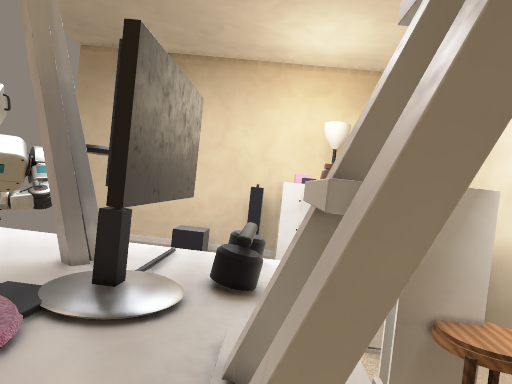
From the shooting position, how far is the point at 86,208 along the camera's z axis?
959 millimetres

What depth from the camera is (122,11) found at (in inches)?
146.73

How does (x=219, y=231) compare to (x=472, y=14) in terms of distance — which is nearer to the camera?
(x=472, y=14)

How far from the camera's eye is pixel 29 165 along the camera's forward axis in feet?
5.78

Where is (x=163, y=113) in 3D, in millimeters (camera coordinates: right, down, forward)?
(-236, -200, 876)

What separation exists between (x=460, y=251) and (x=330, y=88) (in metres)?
3.63

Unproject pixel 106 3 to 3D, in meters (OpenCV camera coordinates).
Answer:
(-1.562, -1.970, 3.584)

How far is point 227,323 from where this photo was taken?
2.046 feet

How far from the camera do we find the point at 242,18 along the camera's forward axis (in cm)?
359.3

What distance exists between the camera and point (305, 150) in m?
4.76

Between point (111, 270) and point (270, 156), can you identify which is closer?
point (111, 270)

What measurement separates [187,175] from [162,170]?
0.877 feet

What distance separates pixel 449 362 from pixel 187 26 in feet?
12.92

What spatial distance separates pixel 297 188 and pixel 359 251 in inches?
150.27

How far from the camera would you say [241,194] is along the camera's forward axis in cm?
481.8

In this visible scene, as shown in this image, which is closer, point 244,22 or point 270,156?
point 244,22

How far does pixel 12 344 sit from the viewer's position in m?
0.48

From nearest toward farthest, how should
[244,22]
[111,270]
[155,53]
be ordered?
[111,270], [155,53], [244,22]

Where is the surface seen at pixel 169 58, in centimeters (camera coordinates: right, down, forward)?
(-22.1, -34.1, 87.6)

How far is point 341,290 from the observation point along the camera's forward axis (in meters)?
0.19

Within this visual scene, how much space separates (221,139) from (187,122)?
375.3 cm

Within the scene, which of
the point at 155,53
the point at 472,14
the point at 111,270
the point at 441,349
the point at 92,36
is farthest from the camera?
the point at 92,36

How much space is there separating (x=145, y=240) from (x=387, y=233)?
5023mm
